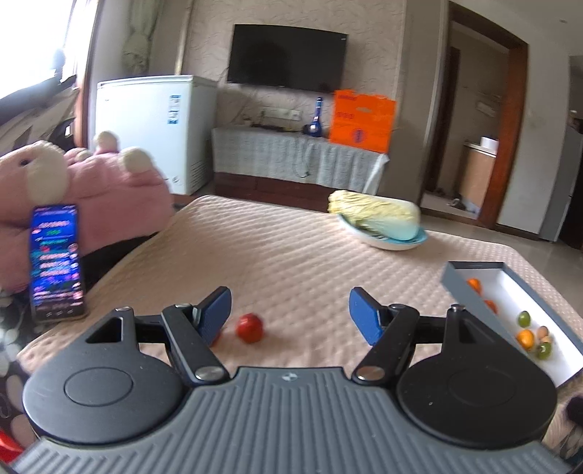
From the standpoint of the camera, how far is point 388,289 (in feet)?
1.33

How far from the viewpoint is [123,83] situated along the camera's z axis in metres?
1.44

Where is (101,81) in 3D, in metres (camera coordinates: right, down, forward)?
(-1.574, -1.221, 1.590)

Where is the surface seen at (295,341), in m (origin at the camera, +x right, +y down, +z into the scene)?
(0.005, 0.127, 0.289)

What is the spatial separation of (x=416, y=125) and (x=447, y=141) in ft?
5.16

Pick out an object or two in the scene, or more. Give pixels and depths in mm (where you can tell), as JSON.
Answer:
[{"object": "pink plush toy", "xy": [102, 190], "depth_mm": 341}, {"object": "beige quilted bed cover", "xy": [284, 255], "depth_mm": 458}, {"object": "TV bench", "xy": [292, 157], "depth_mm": 1837}, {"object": "white freezer", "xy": [153, 128], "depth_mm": 1588}, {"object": "blue-white plate", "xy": [388, 244], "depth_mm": 505}, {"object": "lit phone", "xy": [57, 263]}]

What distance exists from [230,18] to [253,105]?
85.7 centimetres

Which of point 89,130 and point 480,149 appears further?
point 480,149

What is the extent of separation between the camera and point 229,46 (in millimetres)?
1891

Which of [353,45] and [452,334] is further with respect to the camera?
[353,45]

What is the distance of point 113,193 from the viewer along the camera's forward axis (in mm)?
349

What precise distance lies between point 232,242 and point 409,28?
2375 millimetres

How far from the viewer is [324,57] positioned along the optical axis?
1823 mm

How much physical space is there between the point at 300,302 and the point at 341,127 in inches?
64.10

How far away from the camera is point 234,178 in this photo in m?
1.95

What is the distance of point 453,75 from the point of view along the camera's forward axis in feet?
8.95

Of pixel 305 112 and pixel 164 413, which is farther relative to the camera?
pixel 305 112

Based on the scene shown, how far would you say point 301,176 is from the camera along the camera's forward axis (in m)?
1.88
